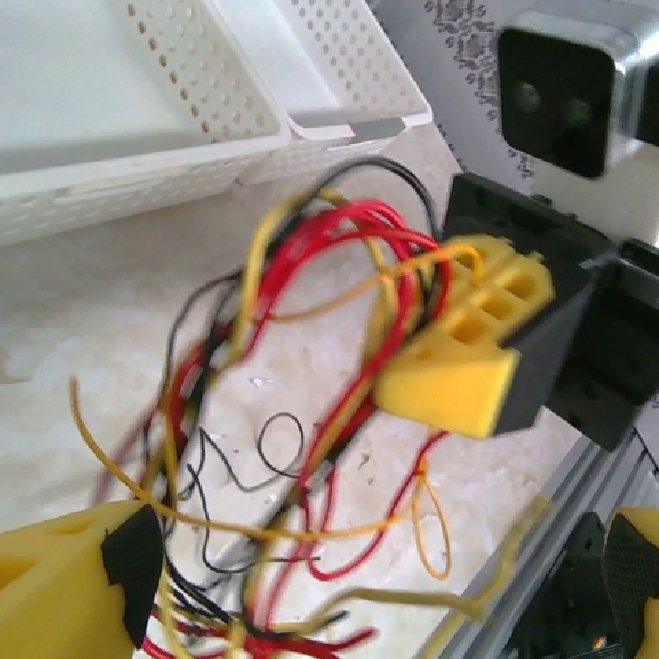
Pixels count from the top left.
> Compute the x-y correction (tool frame, no approach) needed to point the gripper at the white basket @ column 95, row 110. Measure in centimeters.
left 19.7; up 4.9
> Ignoring left-right and up-down, how far ahead of the fingers along the tool axis is the white basket @ column 95, row 110 (centimeters)? Digits only.
32.5
